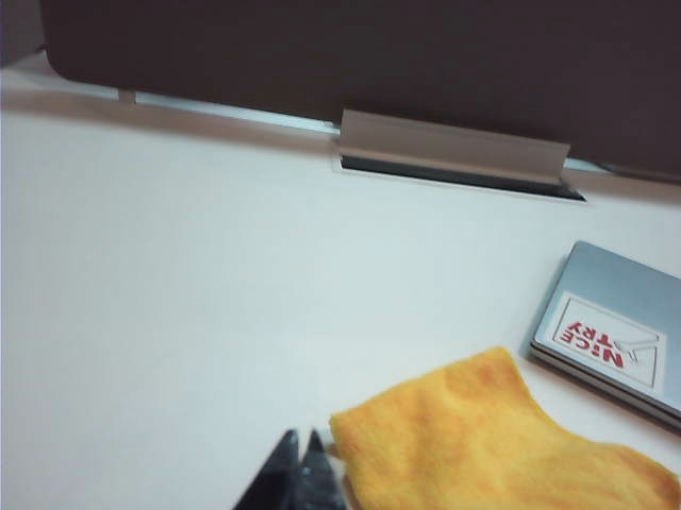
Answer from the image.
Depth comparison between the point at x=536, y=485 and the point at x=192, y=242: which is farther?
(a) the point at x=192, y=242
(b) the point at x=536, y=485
a
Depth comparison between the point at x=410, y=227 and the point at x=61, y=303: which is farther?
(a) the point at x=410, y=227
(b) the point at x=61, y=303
a
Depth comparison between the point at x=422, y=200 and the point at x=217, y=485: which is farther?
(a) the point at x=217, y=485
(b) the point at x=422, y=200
b
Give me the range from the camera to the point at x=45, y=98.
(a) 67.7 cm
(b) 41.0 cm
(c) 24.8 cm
a
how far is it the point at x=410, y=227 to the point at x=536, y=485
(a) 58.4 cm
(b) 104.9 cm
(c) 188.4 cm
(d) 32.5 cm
d
